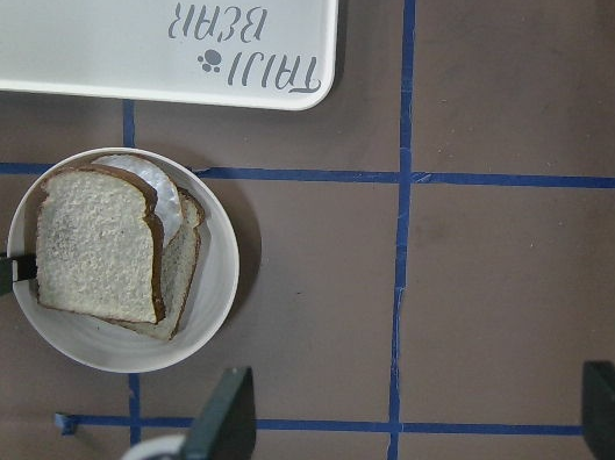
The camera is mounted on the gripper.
1. Find the true width of the bread at (99, 230).
11 centimetres.
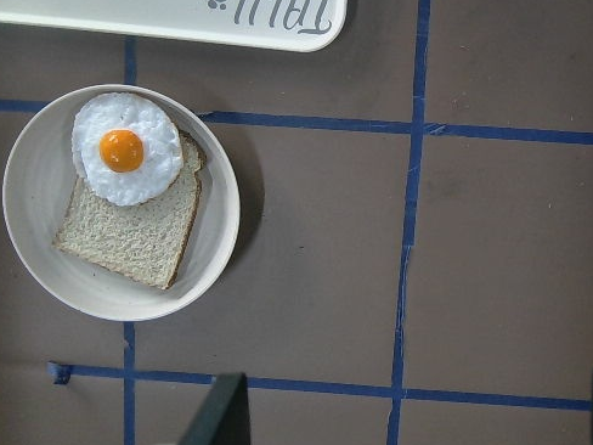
2. Find the true width of the plate at (38, 184).
20 centimetres.
